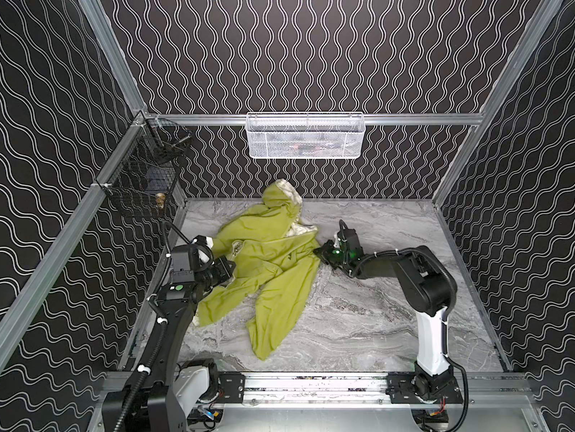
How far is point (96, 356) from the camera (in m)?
0.740
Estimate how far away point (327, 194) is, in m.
1.246
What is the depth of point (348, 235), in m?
0.819
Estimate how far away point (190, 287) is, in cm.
58.3
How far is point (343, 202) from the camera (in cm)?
121.5
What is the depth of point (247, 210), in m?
1.192
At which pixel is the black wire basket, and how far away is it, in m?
(141, 176), 0.949 m
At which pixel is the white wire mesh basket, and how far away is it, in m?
(338, 139), 0.960 m
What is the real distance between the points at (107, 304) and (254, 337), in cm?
43.7
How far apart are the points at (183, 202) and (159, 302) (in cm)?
78.1
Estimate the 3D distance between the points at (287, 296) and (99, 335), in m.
0.545
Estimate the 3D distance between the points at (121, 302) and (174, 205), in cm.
51.0
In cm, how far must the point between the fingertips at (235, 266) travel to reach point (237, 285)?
12.4
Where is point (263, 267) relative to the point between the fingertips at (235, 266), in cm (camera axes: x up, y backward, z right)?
-1.9, -11.2, 7.3
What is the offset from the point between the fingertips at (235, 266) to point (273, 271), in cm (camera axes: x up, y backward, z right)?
-3.4, -11.0, 10.6
